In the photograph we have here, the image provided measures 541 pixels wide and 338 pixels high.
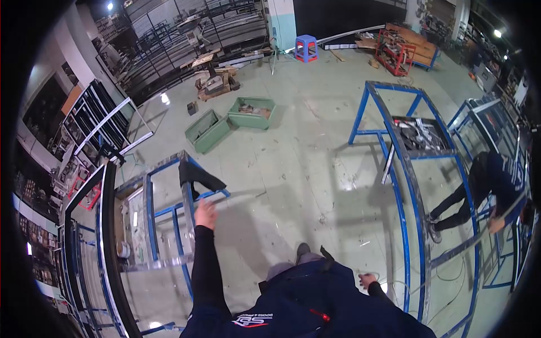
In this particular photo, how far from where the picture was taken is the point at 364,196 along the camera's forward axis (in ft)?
4.88

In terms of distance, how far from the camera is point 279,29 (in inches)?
95.48

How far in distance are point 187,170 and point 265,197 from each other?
846mm

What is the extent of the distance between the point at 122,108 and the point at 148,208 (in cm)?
361.4

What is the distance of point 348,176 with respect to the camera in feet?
5.19

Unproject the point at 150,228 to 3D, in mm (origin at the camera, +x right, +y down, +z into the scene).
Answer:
(-748, 348, 763)

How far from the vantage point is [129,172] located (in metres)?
1.92

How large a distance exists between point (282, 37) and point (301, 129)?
6.929 feet

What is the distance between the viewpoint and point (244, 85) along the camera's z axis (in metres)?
2.45

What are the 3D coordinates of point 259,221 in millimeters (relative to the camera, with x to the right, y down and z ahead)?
(-179, 473, 1513)

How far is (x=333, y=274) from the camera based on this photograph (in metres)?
0.45

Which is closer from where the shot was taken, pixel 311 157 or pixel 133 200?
pixel 133 200

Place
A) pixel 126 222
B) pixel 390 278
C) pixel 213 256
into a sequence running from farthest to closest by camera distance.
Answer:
pixel 390 278, pixel 126 222, pixel 213 256

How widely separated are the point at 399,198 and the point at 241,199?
145.2 cm

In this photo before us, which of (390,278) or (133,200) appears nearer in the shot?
(133,200)

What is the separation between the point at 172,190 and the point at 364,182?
212.1cm

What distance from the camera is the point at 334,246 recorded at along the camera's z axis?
131.4 centimetres

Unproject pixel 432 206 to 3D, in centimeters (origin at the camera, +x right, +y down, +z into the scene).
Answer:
(159.0, 39.0, 123.5)

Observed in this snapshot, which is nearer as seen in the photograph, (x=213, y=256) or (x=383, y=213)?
(x=213, y=256)

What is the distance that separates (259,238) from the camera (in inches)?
56.58

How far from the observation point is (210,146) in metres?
1.93

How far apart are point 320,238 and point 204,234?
111.6cm

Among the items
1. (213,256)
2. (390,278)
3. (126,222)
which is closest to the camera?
(213,256)
